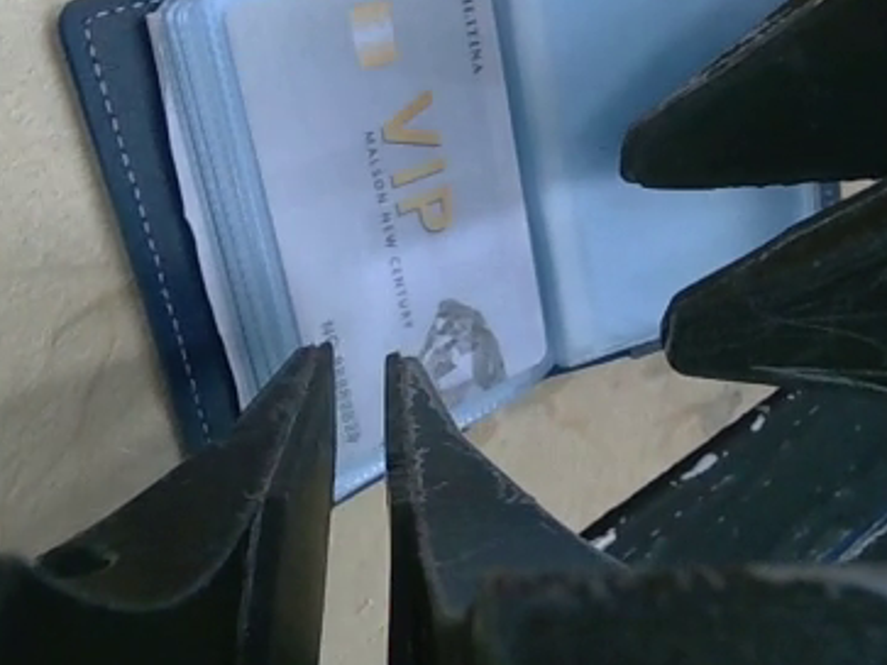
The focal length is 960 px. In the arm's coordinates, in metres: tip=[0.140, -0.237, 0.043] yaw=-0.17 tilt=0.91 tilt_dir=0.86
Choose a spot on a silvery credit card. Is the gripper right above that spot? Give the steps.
Silvery credit card: pixel (370, 59)
Going straight down, the gripper lands at: (326, 360)
Offset right in the picture ≈ 0.014 m
Offset up in the picture ≈ 0.050 m
Picture right, in the arm's axes = (cos(yaw), sin(yaw)) = (cos(-0.17), sin(-0.17)) = (0.986, -0.169)
Picture up, in the arm's axes = (-sin(yaw), cos(yaw)) = (0.169, 0.986)
Move = offset right × picture right + offset up × picture up = 0.014 × (0.986, -0.169) + 0.050 × (0.169, 0.986) = (0.022, 0.047) m
Goal = tip + move = (0.140, -0.237) + (0.022, 0.047) = (0.162, -0.190) m
Length of the move = √(0.022² + 0.047²) = 0.052 m
Lined up (within 0.02 m)? 0.052 ≥ 0.02, so no
